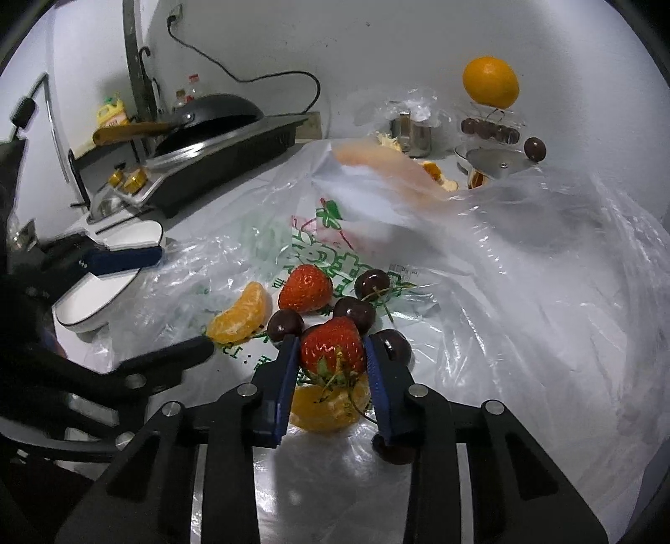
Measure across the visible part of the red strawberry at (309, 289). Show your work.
Actual size ≈ 3.4 cm
Opposite edges: (285, 284), (331, 294)
Size in the image = √((331 − 285)² + (294 − 284)²) = 47 px
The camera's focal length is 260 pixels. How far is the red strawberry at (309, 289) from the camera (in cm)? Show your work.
Depth = focal length × actual size ÷ size in the image = 260 × 3.4 ÷ 47 = 18.8 cm
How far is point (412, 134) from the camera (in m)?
0.398
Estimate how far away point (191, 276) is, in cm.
21.6
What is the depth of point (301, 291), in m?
0.177
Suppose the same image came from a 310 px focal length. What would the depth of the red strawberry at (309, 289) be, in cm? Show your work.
Depth = focal length × actual size ÷ size in the image = 310 × 3.4 ÷ 47 = 22.4 cm
